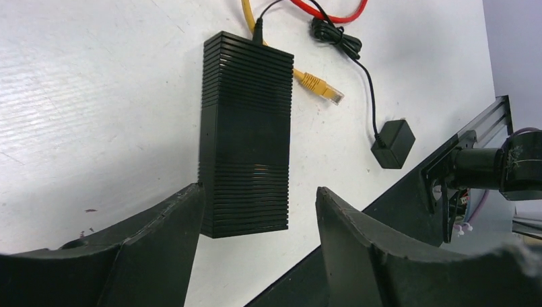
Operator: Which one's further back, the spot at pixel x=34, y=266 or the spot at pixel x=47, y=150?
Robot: spot at pixel x=47, y=150
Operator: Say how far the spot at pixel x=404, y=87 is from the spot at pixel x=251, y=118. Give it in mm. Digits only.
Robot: 267
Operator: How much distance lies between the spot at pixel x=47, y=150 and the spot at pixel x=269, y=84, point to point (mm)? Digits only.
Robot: 146
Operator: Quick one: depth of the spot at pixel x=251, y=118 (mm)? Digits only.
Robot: 210
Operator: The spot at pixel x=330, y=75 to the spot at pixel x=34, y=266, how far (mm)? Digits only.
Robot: 290
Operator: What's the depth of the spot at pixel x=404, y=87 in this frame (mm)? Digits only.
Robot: 387
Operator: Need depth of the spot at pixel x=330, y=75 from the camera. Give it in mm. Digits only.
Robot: 300
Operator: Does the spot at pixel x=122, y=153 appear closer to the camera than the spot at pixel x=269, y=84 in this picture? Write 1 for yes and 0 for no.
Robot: 1
